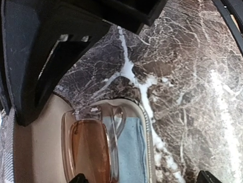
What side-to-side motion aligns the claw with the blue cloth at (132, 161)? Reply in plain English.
Roughly 0.008 m to the left.
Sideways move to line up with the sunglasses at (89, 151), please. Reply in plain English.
Roughly 0.042 m to the left.
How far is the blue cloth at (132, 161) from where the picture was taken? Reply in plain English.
It's 0.113 m away.
